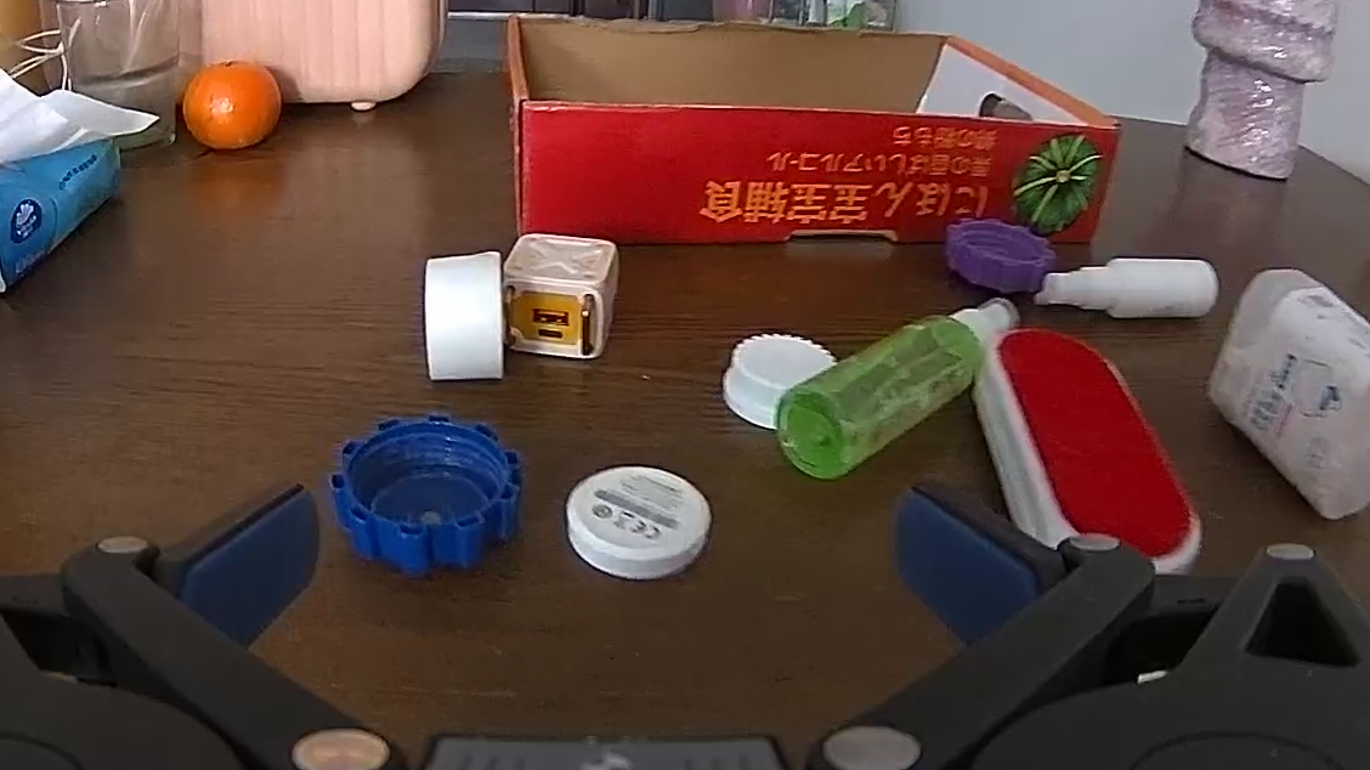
To reach the open red cardboard box at (809,187), which way would the white pill bottle at (1313,386) need to slide across the image, right or left?
A: right
B: left
Answer: B
Moving the white round disc horizontally to reach the white pill bottle at (1313,386): right or left?
A: right
B: left
Answer: A
hey, quick one: if someone slid the open red cardboard box at (809,187) over to the blue cap at (425,488), would it be getting closer to the camera or farther from it?
A: farther
B: closer
Answer: B
Measured from the white pill bottle at (1313,386), is the open red cardboard box at (809,187) up or down in the camera frame?
A: up
B: down
Answer: A
camera frame: the location of the green bottle at (881,392) relative to the white round disc at (638,520), as left/right, up/down, forward/back distances?
A: 80mm to the left / 30mm down / 35mm forward
B: 80mm to the right / 30mm up / 35mm forward
C: 80mm to the right / 30mm down / 35mm forward
D: 80mm to the left / 30mm up / 35mm forward
Answer: B
The white round disc is where the blue cap at (425,488) has to end up. Which way does it move, left or right?
A: left
B: right
Answer: B
Vertically in the image, from the open red cardboard box at (809,187) to the blue cap at (425,488): up or down?
A: up
B: down
Answer: B
